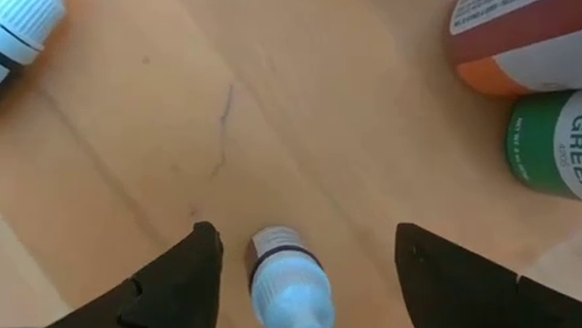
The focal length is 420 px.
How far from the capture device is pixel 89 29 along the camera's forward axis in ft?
0.371

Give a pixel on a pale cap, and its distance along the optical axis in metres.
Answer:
(287, 290), 0.087 metres

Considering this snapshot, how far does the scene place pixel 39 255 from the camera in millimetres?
116

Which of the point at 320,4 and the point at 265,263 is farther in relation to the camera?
the point at 320,4

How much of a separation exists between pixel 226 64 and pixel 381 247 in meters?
0.072

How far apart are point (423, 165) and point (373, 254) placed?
0.102 feet

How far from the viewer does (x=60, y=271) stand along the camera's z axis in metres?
0.117

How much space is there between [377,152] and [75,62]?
9.0cm

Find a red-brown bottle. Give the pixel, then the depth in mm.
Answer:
[569, 13], 85 mm

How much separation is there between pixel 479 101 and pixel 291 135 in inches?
2.32

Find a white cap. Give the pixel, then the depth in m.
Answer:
(22, 7), 0.094 m

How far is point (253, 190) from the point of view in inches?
4.88

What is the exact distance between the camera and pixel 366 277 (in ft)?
0.432

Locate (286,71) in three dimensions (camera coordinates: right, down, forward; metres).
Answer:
(-0.001, -0.027, 0.123)

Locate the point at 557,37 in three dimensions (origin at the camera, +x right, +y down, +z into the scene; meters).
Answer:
(0.055, -0.026, 0.090)

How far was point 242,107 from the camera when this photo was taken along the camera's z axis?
0.122 m

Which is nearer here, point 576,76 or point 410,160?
point 576,76

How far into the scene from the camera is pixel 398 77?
0.128 metres

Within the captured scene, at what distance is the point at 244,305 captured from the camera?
0.126 m
